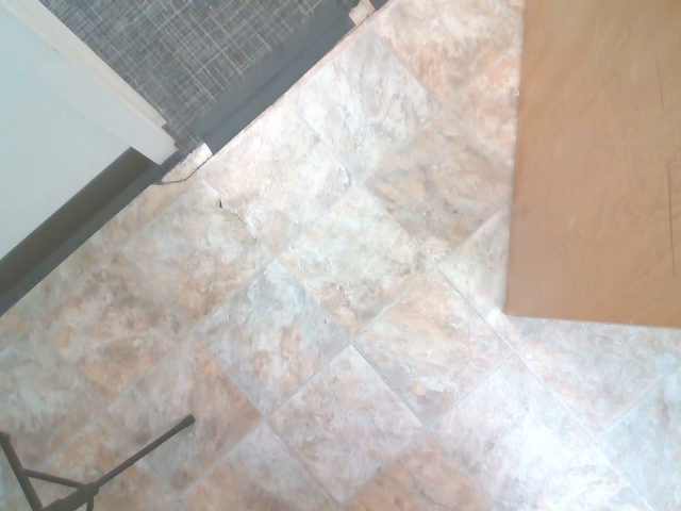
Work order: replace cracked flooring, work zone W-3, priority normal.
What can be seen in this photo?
Tiled floor, wooden panel, grey woven-look surface, white trim, dark thin legs
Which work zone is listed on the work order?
W-3
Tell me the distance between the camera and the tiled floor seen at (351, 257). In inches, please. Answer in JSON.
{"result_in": 44.4}
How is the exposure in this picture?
Bright and somewhat washed out.
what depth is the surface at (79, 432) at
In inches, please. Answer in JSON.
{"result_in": 44.3}
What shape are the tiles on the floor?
The floor tiles are square.
